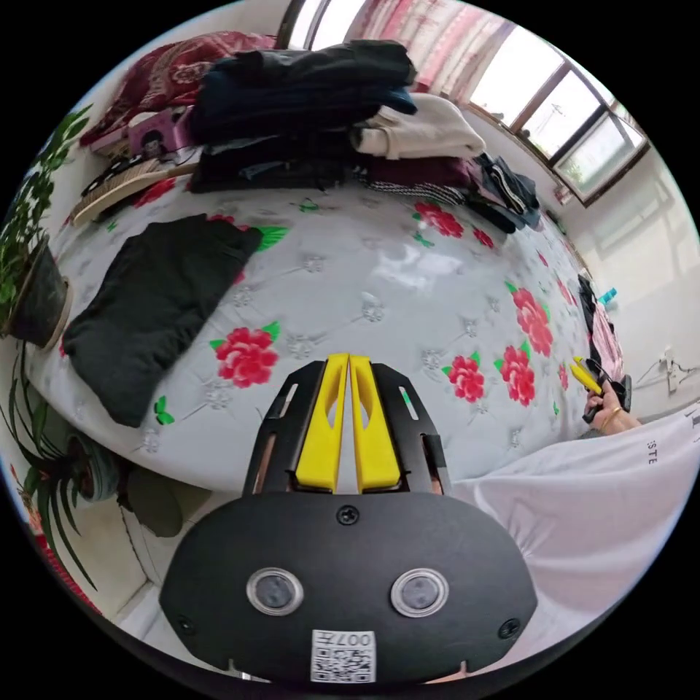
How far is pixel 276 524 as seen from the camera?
0.04m

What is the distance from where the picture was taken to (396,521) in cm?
4.4

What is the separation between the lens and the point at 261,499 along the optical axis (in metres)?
0.05

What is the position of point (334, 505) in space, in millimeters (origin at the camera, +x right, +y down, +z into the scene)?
(-5, 42, 48)

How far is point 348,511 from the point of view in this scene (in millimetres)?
48

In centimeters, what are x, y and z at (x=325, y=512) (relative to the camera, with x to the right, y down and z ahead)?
(-0.8, 4.3, 4.6)

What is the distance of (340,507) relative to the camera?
4.8cm

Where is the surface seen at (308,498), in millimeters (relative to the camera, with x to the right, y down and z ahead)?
(-13, 41, 50)

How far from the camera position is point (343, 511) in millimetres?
48

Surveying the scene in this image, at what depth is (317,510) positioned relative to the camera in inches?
1.84

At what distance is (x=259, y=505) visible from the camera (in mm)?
46

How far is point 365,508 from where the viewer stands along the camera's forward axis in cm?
4.8
